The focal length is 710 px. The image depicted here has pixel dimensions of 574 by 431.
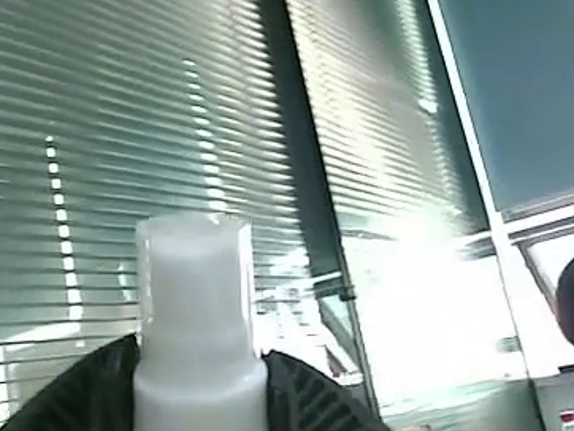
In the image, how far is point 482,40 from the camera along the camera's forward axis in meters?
2.076

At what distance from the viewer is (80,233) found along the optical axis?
83.5 centimetres

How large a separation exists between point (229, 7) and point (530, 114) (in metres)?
1.064

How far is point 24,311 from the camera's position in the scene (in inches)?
29.32

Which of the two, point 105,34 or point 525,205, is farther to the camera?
point 525,205

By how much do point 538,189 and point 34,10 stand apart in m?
1.489

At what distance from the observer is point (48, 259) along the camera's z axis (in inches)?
30.95

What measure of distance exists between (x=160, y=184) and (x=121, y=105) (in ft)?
0.390

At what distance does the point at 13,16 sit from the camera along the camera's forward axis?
0.867m

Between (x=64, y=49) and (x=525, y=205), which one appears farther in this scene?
(x=525, y=205)

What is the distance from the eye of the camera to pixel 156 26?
1.084 meters

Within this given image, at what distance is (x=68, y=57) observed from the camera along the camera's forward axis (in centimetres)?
91.5

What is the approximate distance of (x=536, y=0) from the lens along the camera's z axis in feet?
6.573

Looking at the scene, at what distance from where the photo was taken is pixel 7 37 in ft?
2.781

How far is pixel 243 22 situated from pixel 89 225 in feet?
1.920

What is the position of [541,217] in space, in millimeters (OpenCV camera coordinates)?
(684, 8, 1986)

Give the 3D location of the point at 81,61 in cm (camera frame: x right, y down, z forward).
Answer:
(-26.9, -20.3, 93.1)

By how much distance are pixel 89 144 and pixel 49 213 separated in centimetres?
12.3

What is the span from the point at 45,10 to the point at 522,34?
147.6cm

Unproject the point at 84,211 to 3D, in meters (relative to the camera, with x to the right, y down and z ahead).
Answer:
(-0.245, -0.005, 0.852)
